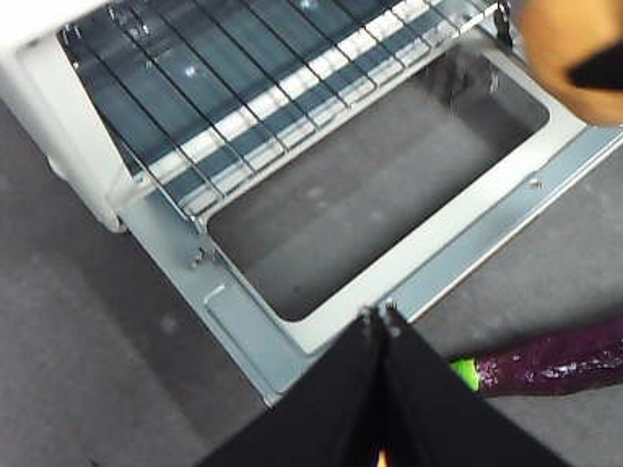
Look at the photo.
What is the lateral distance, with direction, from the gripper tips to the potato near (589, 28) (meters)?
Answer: Right 0.093 meters
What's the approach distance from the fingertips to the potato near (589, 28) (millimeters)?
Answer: 231 millimeters
